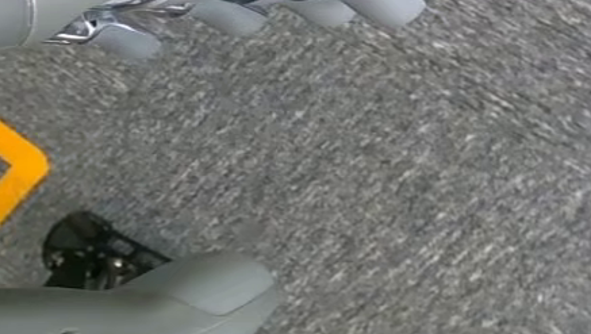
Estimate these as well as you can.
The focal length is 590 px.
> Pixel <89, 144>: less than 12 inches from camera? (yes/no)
no
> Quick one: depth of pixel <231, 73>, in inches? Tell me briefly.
The picture puts pixel <231, 73> at a depth of 27.3 inches.
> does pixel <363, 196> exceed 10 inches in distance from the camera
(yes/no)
yes
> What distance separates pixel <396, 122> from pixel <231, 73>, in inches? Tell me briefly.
Pixel <396, 122> and pixel <231, 73> are 7.9 inches apart.
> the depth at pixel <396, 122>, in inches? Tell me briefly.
Pixel <396, 122> is at a depth of 26.6 inches.
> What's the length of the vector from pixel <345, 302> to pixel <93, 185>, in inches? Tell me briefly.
The distance of pixel <345, 302> from pixel <93, 185> is about 13.6 inches.
